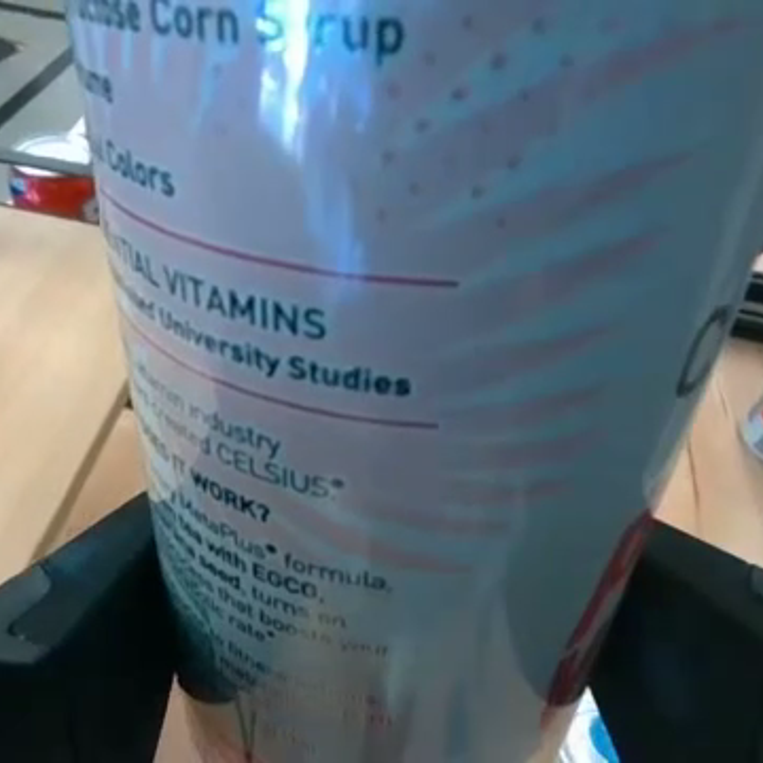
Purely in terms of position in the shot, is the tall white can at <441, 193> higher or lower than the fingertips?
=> higher
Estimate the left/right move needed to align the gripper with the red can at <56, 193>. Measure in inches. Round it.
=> left: 7 inches
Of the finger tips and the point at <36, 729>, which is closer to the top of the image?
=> the finger tips
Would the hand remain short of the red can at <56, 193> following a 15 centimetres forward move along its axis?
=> yep
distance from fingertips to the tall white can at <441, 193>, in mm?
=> 72 millimetres
